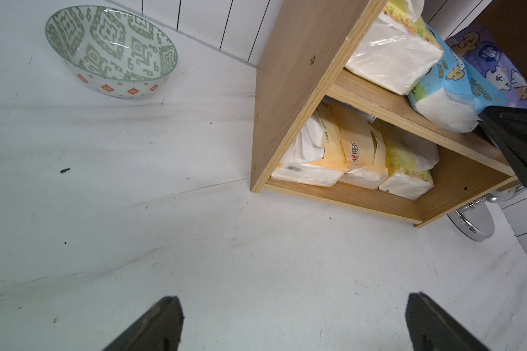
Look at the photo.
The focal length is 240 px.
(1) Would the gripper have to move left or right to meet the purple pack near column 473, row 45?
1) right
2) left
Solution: 1)
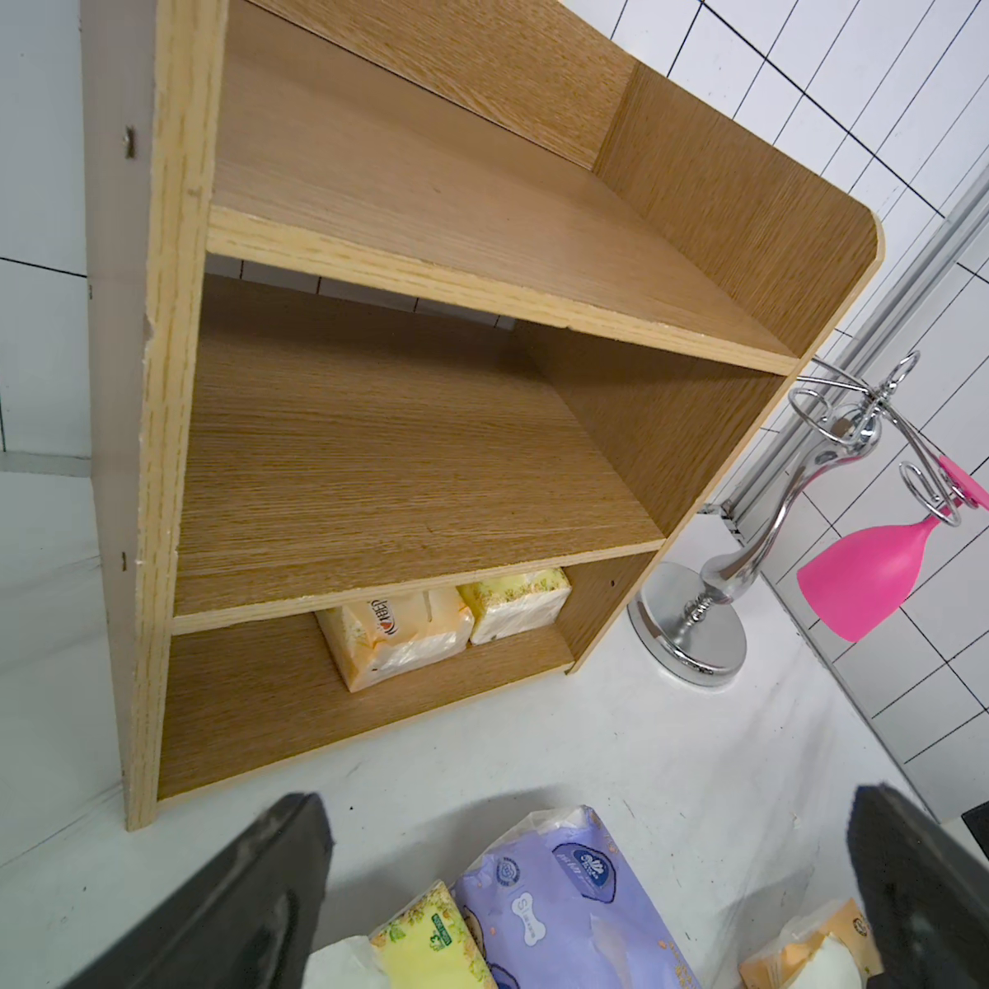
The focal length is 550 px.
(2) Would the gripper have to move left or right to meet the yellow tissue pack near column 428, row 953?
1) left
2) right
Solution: 1)
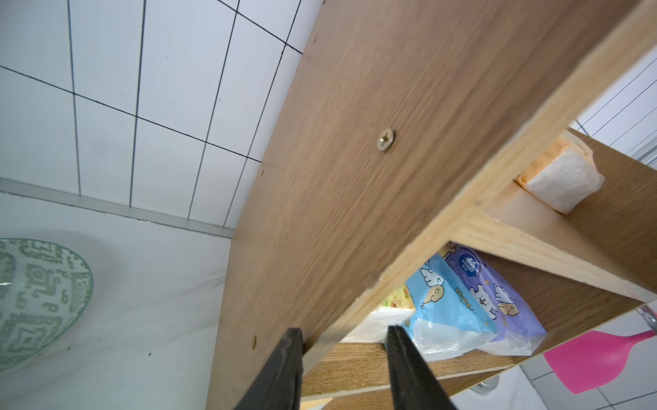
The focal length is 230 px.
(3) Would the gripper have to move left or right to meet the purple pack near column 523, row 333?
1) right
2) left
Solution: 1)
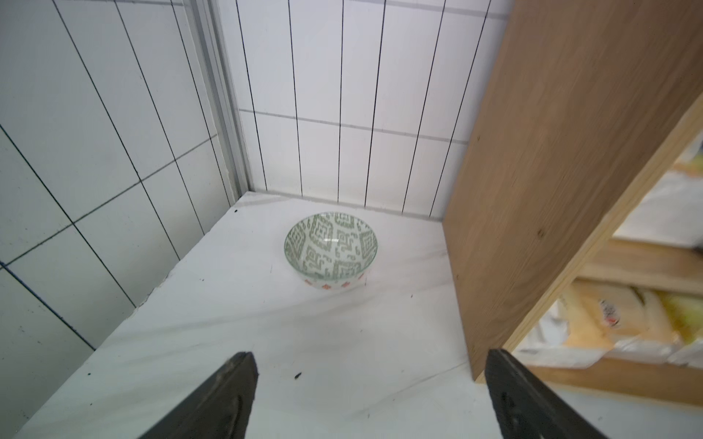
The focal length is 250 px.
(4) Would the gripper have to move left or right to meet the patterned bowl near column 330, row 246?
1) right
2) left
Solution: 2)
